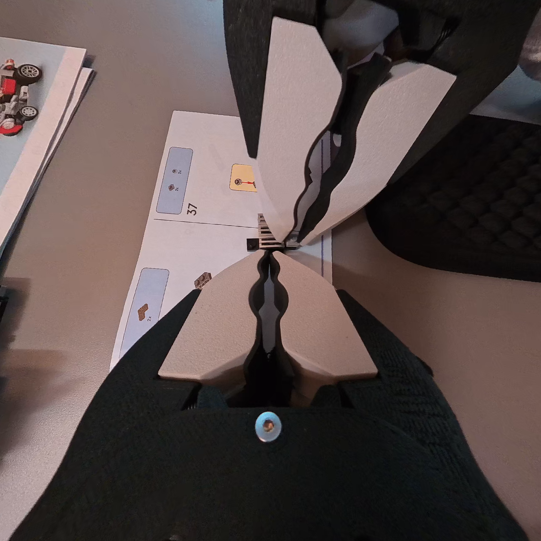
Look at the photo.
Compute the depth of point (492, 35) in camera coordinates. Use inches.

2.7 inches

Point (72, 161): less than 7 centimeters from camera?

No

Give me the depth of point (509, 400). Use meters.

0.136 meters

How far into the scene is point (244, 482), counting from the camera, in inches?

1.6 inches

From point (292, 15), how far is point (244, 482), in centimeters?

11.5 centimeters

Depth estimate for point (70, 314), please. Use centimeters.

13.4 centimeters

